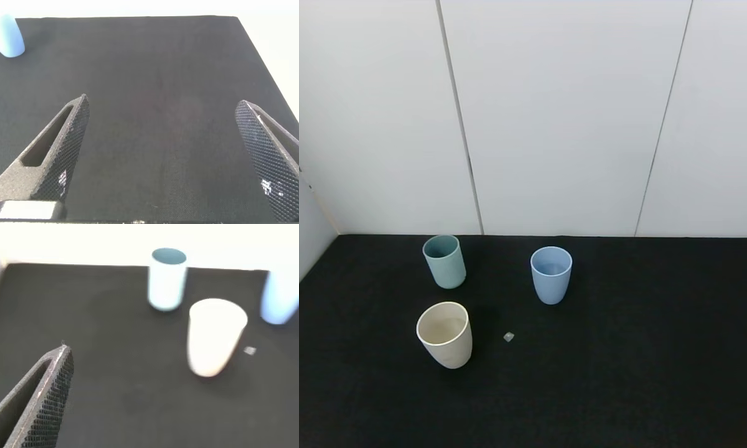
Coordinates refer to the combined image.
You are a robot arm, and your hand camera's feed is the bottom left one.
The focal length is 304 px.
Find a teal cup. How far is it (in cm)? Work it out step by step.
Pixel: (168, 278)
Edge pixels: (165, 310), (168, 248)
Span in pixels = sqrt((168 - 165)^2 + (310 - 248)^2) = 62 px
Real span: about 11.6 cm
Distance from the camera = focal length * real span / span in pixels = 304 * 11.6 / 62 = 56.9 cm
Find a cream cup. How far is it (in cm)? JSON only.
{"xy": [216, 337], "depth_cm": 41.1}
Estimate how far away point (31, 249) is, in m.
0.670
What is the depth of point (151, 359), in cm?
50.5
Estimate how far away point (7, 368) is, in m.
0.469
